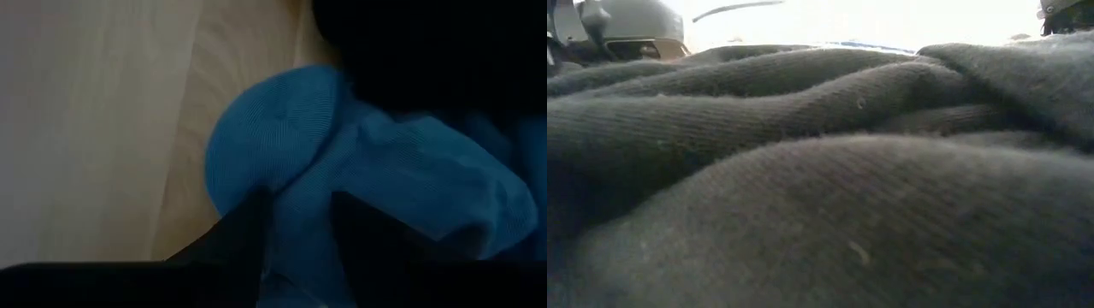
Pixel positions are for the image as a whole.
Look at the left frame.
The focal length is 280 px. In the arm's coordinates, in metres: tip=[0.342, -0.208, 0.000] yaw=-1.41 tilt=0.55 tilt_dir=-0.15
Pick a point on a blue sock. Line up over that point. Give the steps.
Blue sock: at (281, 145)
Where the gripper would land: (301, 205)
Gap right in the image ≈ -0.012 m
Gap up in the image ≈ 0.019 m
Image right, in the arm's axes = (cos(yaw), sin(yaw)) = (cos(-1.41), sin(-1.41)) = (0.160, -0.987)
Image up, in the arm's axes = (-sin(yaw), cos(yaw)) = (0.987, 0.160)
Move = gap right × image right + gap up × image up = -0.012 × (0.160, -0.987) + 0.019 × (0.987, 0.160) = (0.017, 0.015) m
Target = tip + move = (0.342, -0.208) + (0.017, 0.015) = (0.359, -0.193) m
Distance to move = √(0.017² + 0.015²) = 0.023 m
Lined up before the move (within 0.02 m)? 0.023 ≥ 0.02, so no
